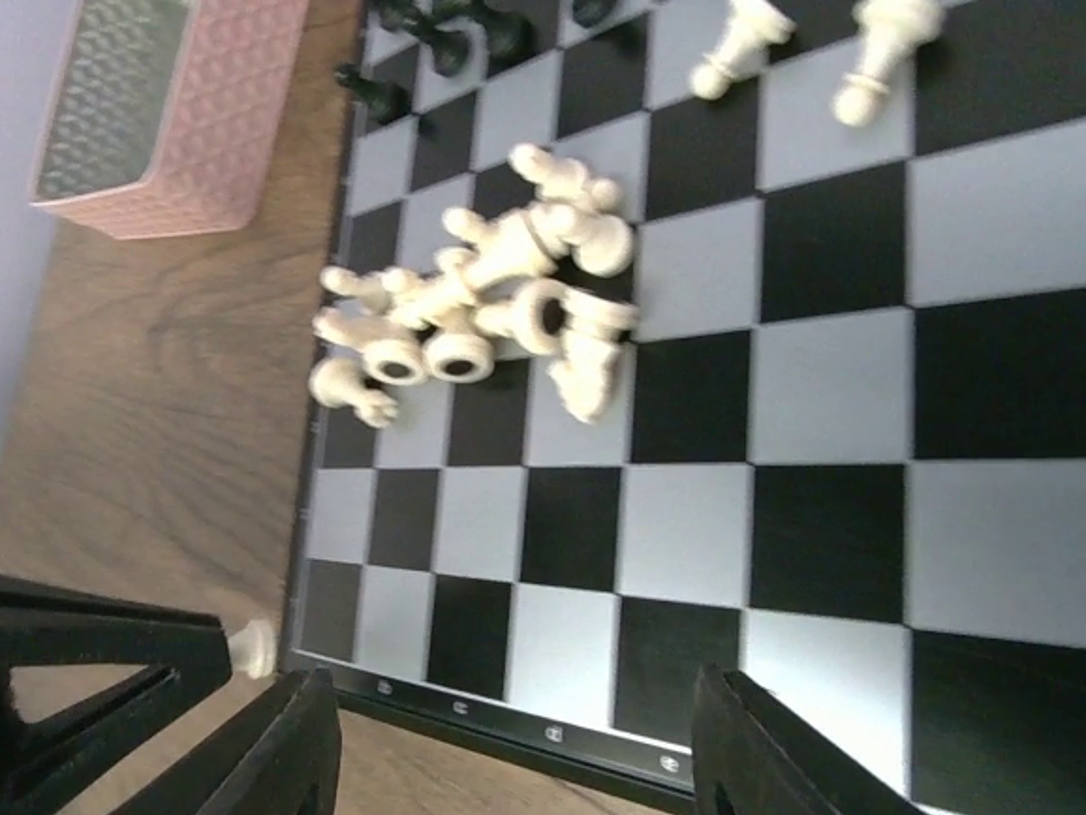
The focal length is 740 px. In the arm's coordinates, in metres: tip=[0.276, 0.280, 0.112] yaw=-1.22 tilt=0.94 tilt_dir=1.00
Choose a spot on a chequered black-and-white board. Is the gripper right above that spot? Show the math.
Chequered black-and-white board: pixel (833, 492)
Spot straight below the gripper: (754, 689)
Gap right in the picture ≈ 0.021 m
Gap up in the picture ≈ 0.039 m
Picture right, in the arm's axes = (cos(yaw), sin(yaw)) = (cos(-1.22), sin(-1.22)) = (0.344, -0.939)
Picture up, in the arm's axes = (-sin(yaw), cos(yaw)) = (0.939, 0.344)
Move = gap right * picture right + gap up * picture up = 0.021 * (0.344, -0.939) + 0.039 * (0.939, 0.344) = (0.044, -0.006) m
Goal = tip + move = (0.276, 0.280) + (0.044, -0.006) = (0.320, 0.274) m
Length of the move = sqrt(0.044^2 + (-0.006)^2) = 0.044 m
Lined up (within 0.02 m)? 0.044 >= 0.02, so no
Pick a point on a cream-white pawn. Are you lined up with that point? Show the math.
Cream-white pawn: pixel (895, 27)
Spot straight below the gripper: (754, 689)
Gap right in the picture ≈ 0.047 m
Gap up in the picture ≈ 0.130 m
Picture right, in the arm's axes = (cos(yaw), sin(yaw)) = (cos(-1.22), sin(-1.22)) = (0.344, -0.939)
Picture up, in the arm's axes = (-sin(yaw), cos(yaw)) = (0.939, 0.344)
Move = gap right * picture right + gap up * picture up = 0.047 * (0.344, -0.939) + 0.130 * (0.939, 0.344) = (0.138, 0.001) m
Goal = tip + move = (0.276, 0.280) + (0.138, 0.001) = (0.414, 0.281) m
Length of the move = sqrt(0.138^2 + 0.001^2) = 0.138 m
Lined up (within 0.02 m)? 0.138 >= 0.02, so no
